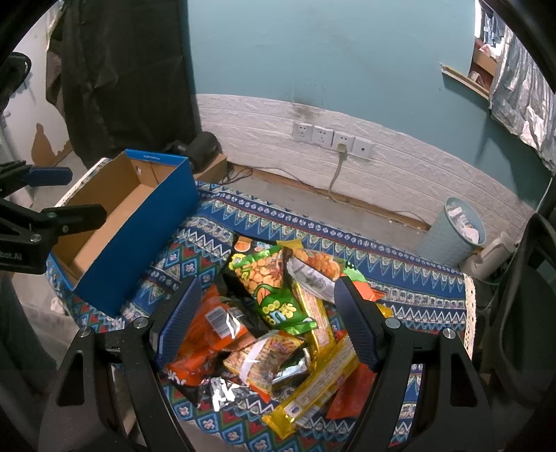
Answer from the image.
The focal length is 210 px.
Camera distance of the spot at (363, 192)?
(A) 196.4 cm
(B) 90.6 cm
B
please estimate depth for the spot at (416, 342)
(A) 6.0 cm
(B) 3.0 cm
A
Is the spot at (350, 242) out past 20 cm from the camera?
(A) No
(B) Yes
B
Give the depth of the spot at (294, 277) relative to the camera.
(A) 45.0 cm
(B) 29.3 cm
(C) 19.0 cm
(D) 12.3 cm
B
